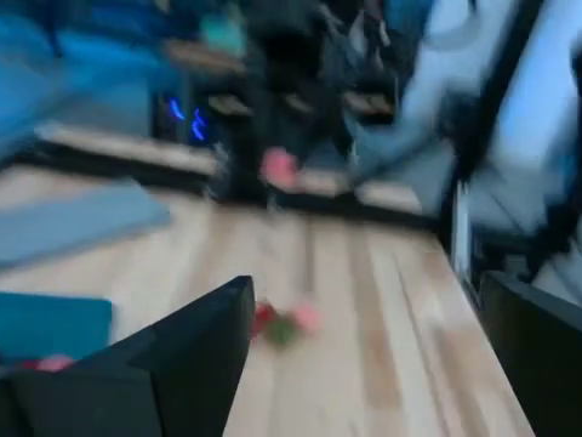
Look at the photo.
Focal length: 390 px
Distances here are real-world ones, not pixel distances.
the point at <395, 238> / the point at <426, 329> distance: 215 mm
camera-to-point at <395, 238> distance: 670 mm
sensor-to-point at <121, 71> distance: 3990 mm
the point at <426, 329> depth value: 484 mm
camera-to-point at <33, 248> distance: 488 mm
